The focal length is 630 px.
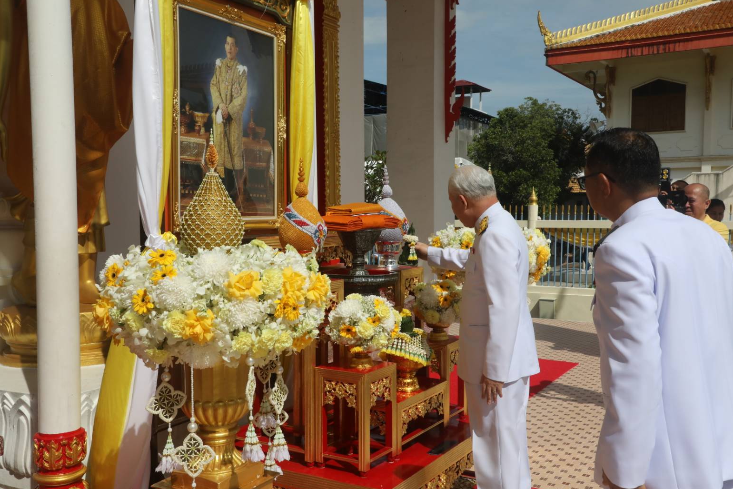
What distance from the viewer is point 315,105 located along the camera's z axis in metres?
4.66

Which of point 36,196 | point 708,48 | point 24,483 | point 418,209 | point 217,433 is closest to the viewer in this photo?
point 217,433

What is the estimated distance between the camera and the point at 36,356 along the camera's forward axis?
3.01 metres

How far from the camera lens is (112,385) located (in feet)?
8.87

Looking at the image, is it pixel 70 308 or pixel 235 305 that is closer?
pixel 235 305

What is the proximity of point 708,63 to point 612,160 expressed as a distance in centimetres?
1473

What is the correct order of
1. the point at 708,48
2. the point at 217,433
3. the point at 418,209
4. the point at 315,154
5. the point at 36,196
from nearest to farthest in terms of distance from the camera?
the point at 217,433 → the point at 36,196 → the point at 315,154 → the point at 418,209 → the point at 708,48

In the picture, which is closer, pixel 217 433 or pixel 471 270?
pixel 217 433

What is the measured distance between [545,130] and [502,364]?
57.8 feet

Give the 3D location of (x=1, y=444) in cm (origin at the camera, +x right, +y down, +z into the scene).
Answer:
(-124, 68, 214)

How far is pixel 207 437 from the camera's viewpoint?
2029 mm

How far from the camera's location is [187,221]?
2008 millimetres

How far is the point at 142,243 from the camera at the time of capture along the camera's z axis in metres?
3.18

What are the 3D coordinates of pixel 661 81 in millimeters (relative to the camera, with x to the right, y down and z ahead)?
(7003, -3871, 14939)

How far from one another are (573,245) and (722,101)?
25.5 ft

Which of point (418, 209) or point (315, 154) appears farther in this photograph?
point (418, 209)

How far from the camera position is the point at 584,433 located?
167 inches

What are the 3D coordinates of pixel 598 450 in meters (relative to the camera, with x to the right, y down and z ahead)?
(0.62, 0.56, 1.70)

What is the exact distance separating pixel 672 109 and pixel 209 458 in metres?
15.6

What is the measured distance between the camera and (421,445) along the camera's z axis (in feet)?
10.3

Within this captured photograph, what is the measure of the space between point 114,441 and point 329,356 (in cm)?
109

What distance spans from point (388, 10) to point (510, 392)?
7.26m

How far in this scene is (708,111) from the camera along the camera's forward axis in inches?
567
